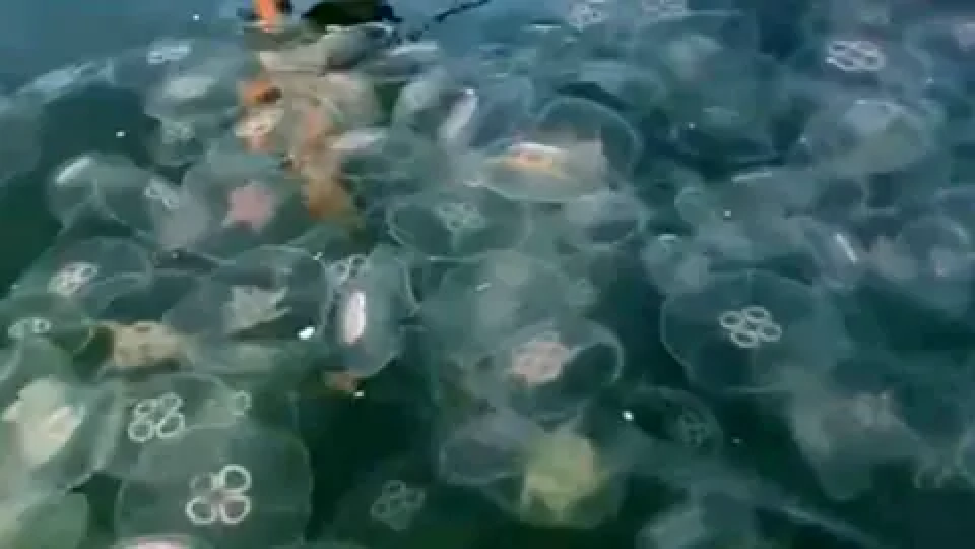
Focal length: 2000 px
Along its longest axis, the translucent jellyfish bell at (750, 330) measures 0.22m.
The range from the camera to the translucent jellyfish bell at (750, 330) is 2.41m.
